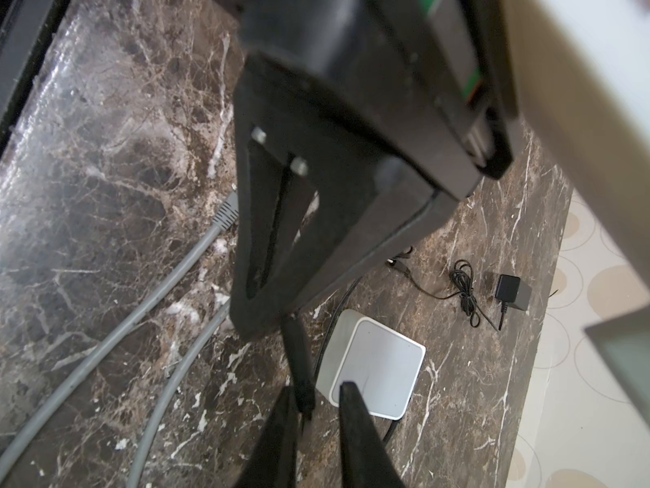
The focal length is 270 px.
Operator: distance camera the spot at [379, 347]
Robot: 23.6 centimeters
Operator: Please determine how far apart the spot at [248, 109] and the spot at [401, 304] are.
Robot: 24.6 centimeters
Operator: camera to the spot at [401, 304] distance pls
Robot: 28.2 centimeters
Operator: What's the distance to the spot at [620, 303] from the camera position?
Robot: 48.3 centimeters
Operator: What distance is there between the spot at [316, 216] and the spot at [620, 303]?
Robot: 67.1 centimeters
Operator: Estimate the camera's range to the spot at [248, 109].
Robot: 7.7 centimeters
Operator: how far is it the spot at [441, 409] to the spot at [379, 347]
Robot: 18.4 centimeters
